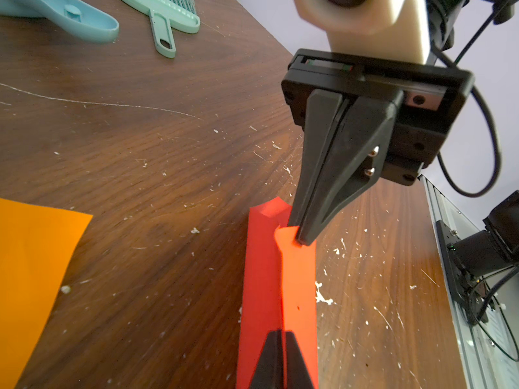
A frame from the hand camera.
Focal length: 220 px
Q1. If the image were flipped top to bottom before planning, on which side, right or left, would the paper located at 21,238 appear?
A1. left

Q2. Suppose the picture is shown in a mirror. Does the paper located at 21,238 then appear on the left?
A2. no

